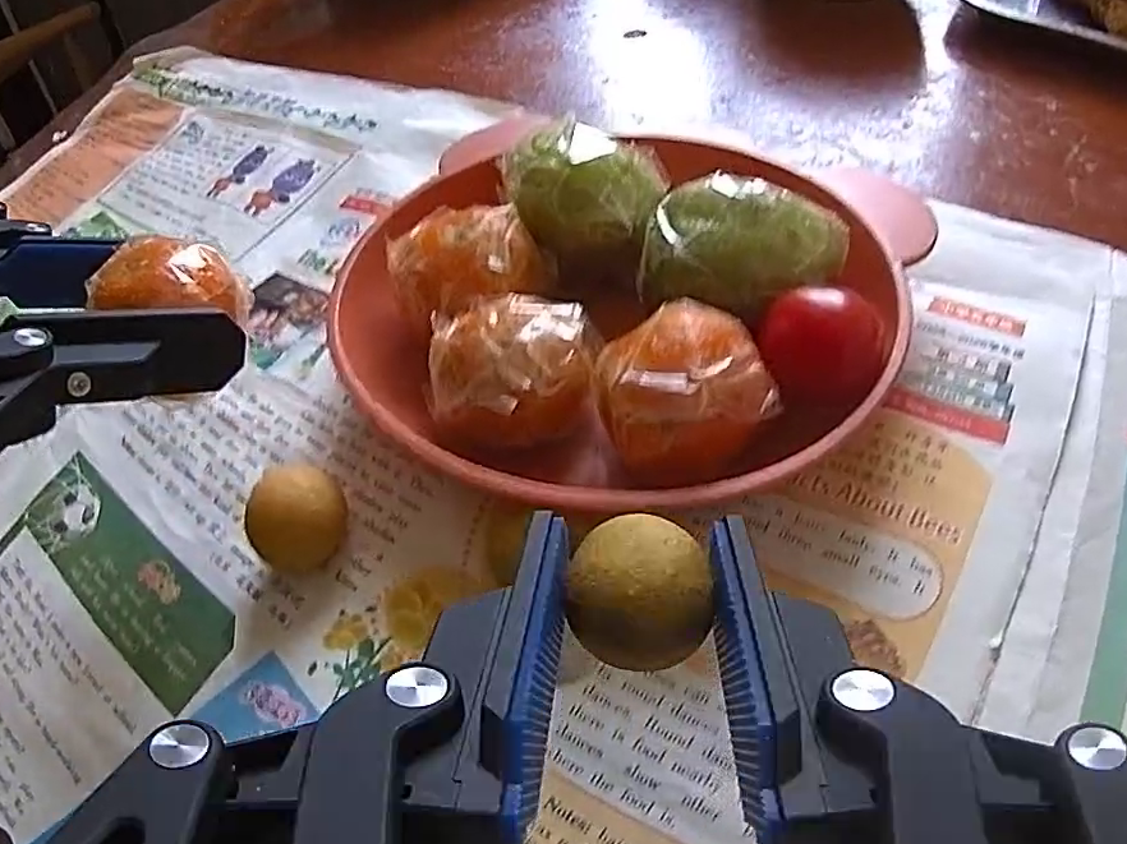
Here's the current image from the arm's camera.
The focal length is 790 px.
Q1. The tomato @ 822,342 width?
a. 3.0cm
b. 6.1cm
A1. a. 3.0cm

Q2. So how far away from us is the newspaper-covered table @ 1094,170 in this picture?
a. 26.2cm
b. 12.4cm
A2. a. 26.2cm

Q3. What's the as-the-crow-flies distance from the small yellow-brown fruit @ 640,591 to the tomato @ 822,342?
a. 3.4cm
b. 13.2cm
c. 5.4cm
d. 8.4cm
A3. d. 8.4cm

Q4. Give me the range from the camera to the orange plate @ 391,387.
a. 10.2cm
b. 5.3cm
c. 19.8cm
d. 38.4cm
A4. c. 19.8cm

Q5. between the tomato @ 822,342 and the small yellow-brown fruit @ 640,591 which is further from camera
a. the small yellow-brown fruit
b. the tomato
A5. b. the tomato

